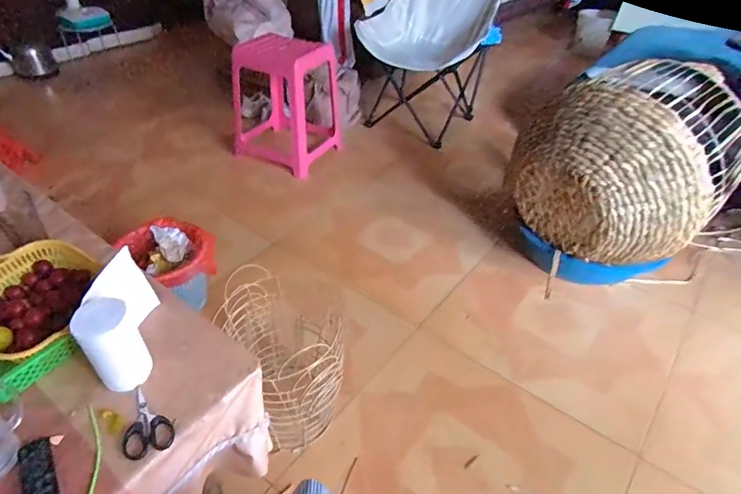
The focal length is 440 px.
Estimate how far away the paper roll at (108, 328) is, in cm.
66.7
